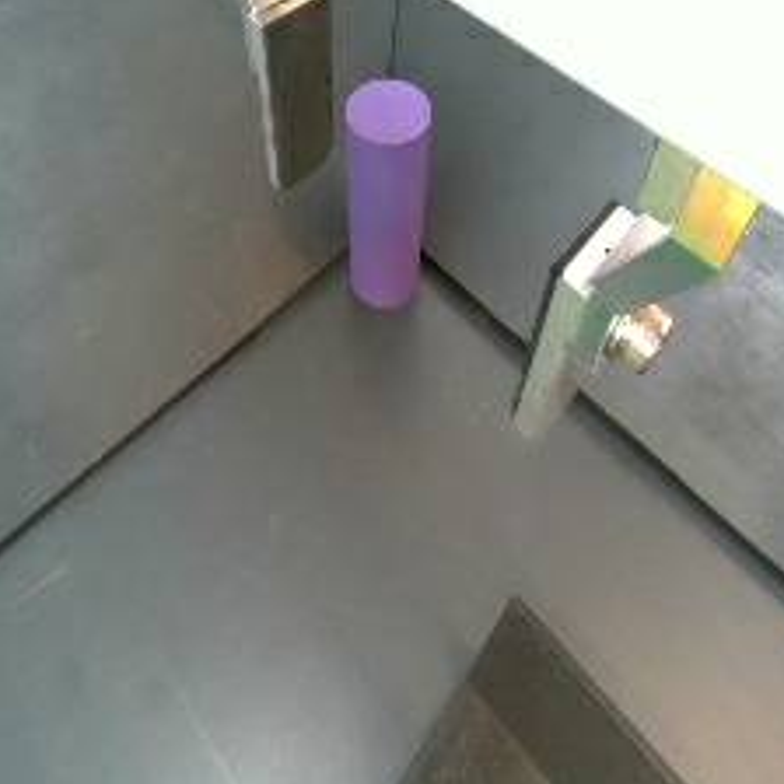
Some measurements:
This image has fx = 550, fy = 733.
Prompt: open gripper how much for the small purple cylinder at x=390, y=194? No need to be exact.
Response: 5 cm

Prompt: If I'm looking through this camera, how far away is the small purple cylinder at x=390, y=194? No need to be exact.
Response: 32 cm

